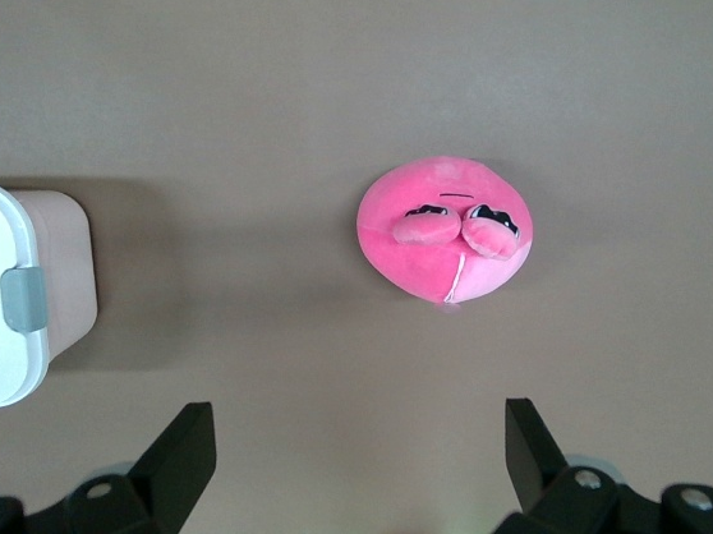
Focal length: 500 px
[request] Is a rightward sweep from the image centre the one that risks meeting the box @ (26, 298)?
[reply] No
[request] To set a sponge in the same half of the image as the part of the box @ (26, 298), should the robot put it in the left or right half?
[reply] Left
